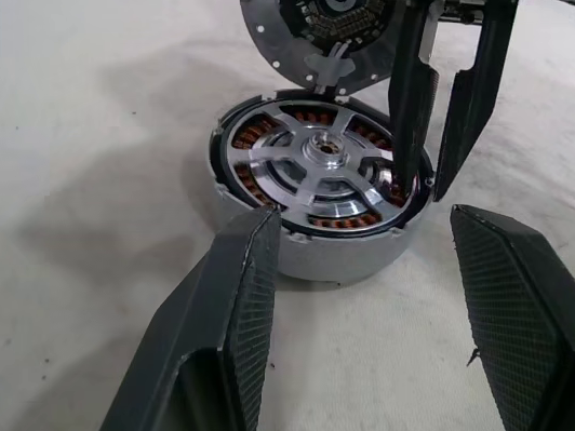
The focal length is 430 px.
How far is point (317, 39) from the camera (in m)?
0.20
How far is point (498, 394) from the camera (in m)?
0.08
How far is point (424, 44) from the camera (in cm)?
15.7
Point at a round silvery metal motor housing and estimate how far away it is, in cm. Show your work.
Pixel: (303, 153)
Edge pixels: (229, 113), (405, 250)
Size in pixels = √((405 − 229)² + (250 − 113)²) = 223 px
True size ≈ 9.5 cm
Distance from the camera = focal length × true size / size in pixels = 430 × 9.5 / 223 = 18.3 cm
